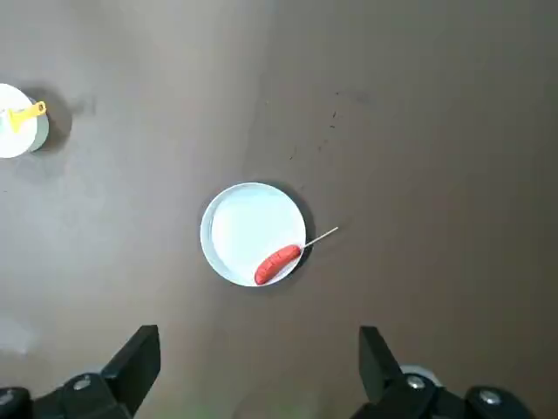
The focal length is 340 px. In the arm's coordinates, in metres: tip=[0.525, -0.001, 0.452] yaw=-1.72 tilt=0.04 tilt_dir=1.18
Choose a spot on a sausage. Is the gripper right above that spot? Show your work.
Sausage: at (285, 255)
Spot straight below the gripper: (285, 215)
Gap right in the image ≈ 0.000 m
Gap up in the image ≈ -0.066 m
Image right, in the arm's axes = (cos(yaw), sin(yaw)) = (cos(-1.72), sin(-1.72)) = (-0.149, -0.989)
Image up, in the arm's axes = (-sin(yaw), cos(yaw)) = (0.989, -0.149)
Move = gap right * image right + gap up * image up = 0.000 * (-0.149, -0.989) + (-0.066) * (0.989, -0.149) = (-0.065, 0.010) m
Goal = tip + move = (0.525, -0.001) + (-0.065, 0.010) = (0.460, 0.009) m
Distance to move = sqrt((-0.065)^2 + 0.010^2) = 0.066 m
Lined up (within 0.02 m)? 0.066 >= 0.02, so no
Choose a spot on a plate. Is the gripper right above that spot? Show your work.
Plate: at (253, 218)
Spot straight below the gripper: (285, 215)
Gap right in the image ≈ -0.057 m
Gap up in the image ≈ -0.006 m
Image right, in the arm's axes = (cos(yaw), sin(yaw)) = (cos(-1.72), sin(-1.72)) = (-0.149, -0.989)
Image up, in the arm's axes = (-sin(yaw), cos(yaw)) = (0.989, -0.149)
Move = gap right * image right + gap up * image up = -0.057 * (-0.149, -0.989) + (-0.006) * (0.989, -0.149) = (0.003, 0.057) m
Goal = tip + move = (0.525, -0.001) + (0.003, 0.057) = (0.528, 0.056) m
Distance to move = sqrt(0.003^2 + 0.057^2) = 0.057 m
Lined up (within 0.02 m)? 0.057 >= 0.02, so no
